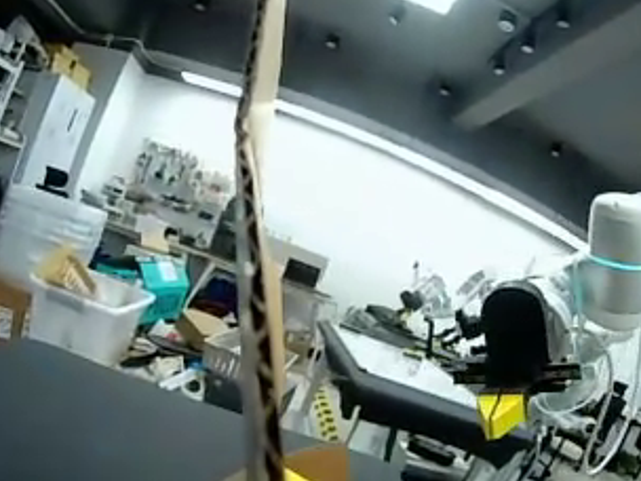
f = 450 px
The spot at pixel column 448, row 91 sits 455.1 cm from the camera.
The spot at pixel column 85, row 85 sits 396.4 cm from the camera.
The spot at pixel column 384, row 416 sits 123.5 cm from the camera.
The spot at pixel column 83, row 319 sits 102.9 cm from the camera.
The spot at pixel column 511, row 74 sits 319.3 cm from the camera.
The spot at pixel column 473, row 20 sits 318.3 cm from the camera.
